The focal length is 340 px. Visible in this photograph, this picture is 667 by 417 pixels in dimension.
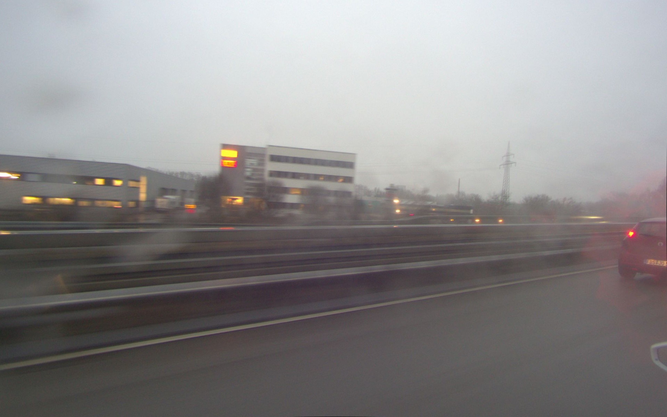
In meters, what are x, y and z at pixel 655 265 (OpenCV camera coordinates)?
(6.00, 0.99, 6.43)

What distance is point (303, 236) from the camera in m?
6.13

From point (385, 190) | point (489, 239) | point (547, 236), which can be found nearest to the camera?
point (489, 239)

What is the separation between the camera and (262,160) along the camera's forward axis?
260ft

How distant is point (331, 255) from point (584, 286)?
17.1 feet

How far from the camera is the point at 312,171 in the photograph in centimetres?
7795

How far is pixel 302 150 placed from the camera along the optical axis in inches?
3030

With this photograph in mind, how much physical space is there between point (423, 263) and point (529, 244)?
3.10 meters

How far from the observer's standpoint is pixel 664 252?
638 cm

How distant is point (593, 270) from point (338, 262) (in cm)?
547

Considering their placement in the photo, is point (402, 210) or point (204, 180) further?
point (204, 180)

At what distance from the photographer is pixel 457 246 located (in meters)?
8.01

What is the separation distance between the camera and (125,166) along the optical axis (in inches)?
2432

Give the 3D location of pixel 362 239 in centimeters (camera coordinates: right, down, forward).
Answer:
(57, 58, 717)

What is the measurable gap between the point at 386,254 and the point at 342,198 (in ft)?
93.2

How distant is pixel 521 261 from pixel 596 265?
1891mm

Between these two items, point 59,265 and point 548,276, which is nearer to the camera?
point 59,265

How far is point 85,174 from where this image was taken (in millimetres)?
60104

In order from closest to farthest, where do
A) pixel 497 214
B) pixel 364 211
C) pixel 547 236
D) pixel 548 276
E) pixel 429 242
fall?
pixel 429 242
pixel 548 276
pixel 547 236
pixel 497 214
pixel 364 211

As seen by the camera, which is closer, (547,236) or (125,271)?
(125,271)

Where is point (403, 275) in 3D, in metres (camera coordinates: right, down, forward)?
(1.40, 1.30, 7.13)

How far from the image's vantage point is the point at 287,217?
30.8 m

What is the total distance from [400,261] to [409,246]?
371 mm
